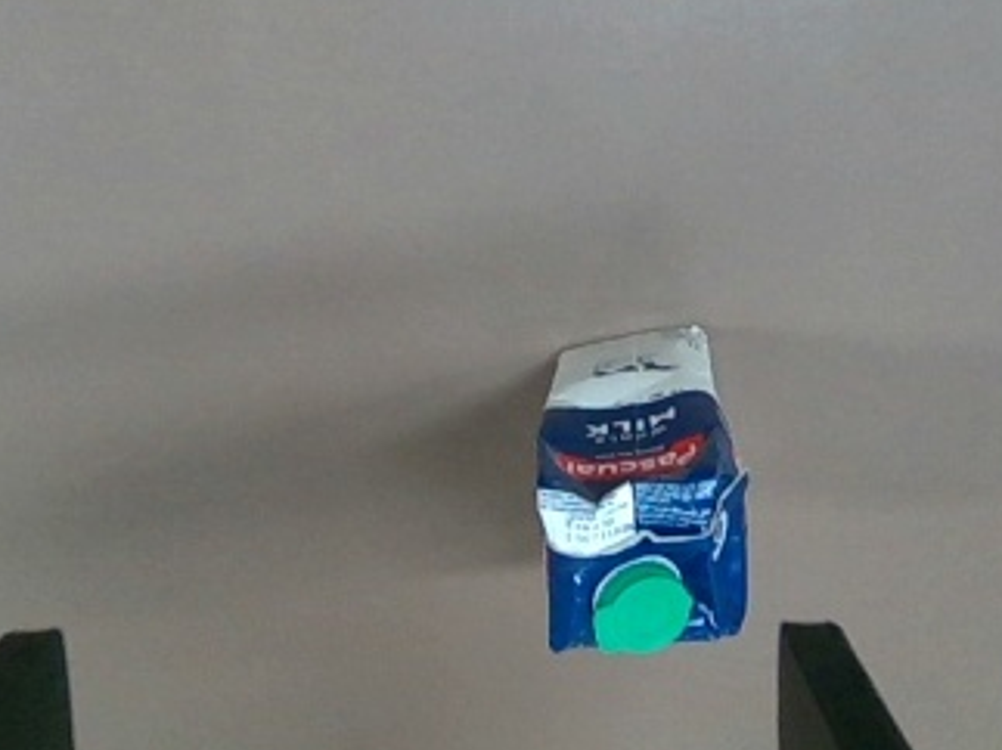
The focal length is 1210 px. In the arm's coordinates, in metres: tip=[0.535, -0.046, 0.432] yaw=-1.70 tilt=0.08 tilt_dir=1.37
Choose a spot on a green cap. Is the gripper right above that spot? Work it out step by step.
Green cap: pixel (643, 605)
Where the gripper would land: (543, 234)
Offset right in the picture ≈ 0.040 m
Offset up in the picture ≈ -0.101 m
Picture right, in the arm's axes = (cos(yaw), sin(yaw)) = (cos(-1.70), sin(-1.70)) = (-0.129, -0.992)
Picture up, in the arm's axes = (-sin(yaw), cos(yaw)) = (0.992, -0.129)
Move = offset right * picture right + offset up * picture up = 0.040 * (-0.129, -0.992) + (-0.101) * (0.992, -0.129) = (-0.105, -0.027) m
New position = tip + move = (0.535, -0.046) + (-0.105, -0.027) = (0.430, -0.073) m
Length of the move = sqrt((-0.105)^2 + (-0.027)^2) = 0.108 m
Lined up (within 0.02 m)? 0.108 >= 0.02, so no
